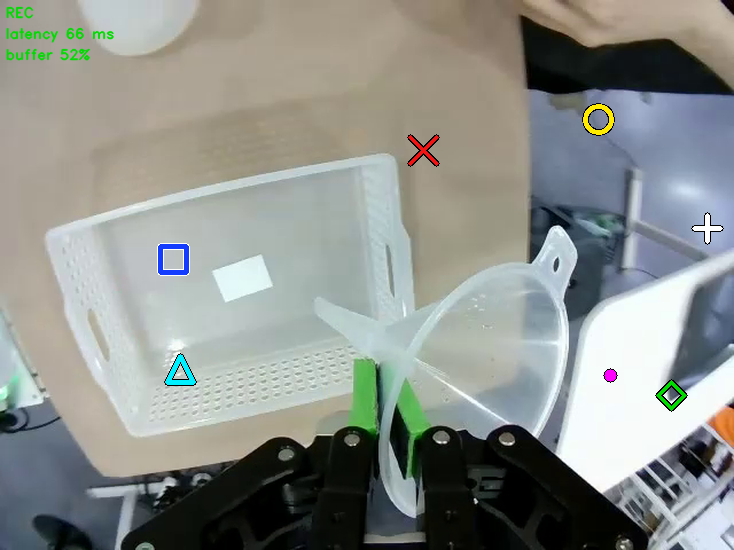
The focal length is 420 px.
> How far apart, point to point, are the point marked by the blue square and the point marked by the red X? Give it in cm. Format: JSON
{"answer_cm": 26.3}
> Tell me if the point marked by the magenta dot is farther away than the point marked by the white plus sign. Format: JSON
{"answer": false}
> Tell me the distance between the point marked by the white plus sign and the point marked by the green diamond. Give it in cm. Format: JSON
{"answer_cm": 185.3}
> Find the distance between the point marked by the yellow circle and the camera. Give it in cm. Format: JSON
{"answer_cm": 141.3}
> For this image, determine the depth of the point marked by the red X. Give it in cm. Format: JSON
{"answer_cm": 38.8}
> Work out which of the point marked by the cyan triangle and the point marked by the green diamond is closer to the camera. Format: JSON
{"answer": "point marked by the cyan triangle"}
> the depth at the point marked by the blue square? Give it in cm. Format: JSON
{"answer_cm": 36.5}
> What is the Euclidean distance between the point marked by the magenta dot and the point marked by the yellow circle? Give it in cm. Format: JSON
{"answer_cm": 123.9}
